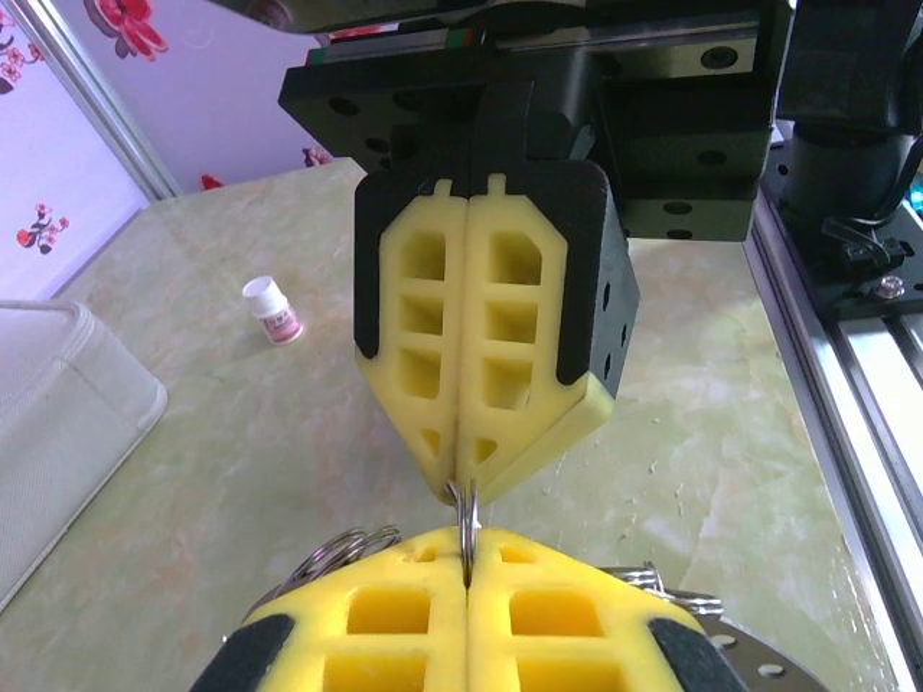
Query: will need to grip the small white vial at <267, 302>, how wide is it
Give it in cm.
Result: Something like 2.7 centimetres.
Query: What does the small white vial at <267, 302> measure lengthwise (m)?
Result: That's around 0.056 metres.
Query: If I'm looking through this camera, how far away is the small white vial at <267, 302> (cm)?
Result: It's 42.9 centimetres away.
